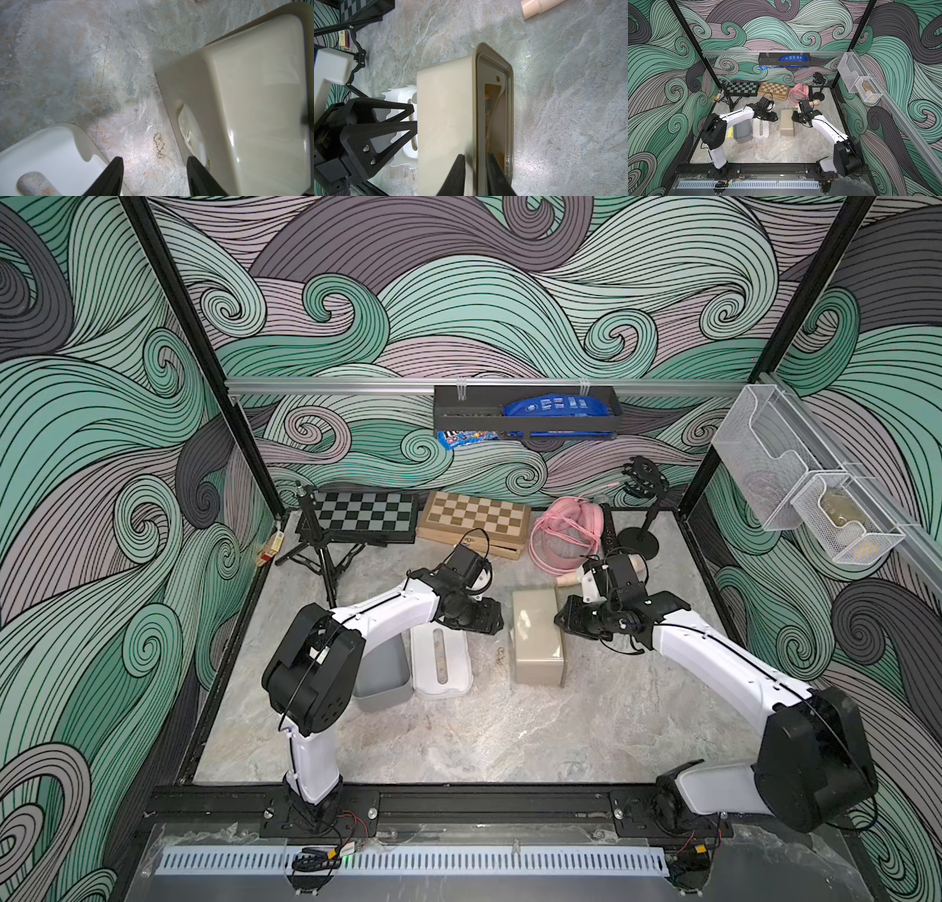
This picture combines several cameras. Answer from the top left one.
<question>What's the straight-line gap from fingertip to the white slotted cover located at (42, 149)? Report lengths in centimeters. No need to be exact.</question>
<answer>Estimated at 13 cm.</answer>
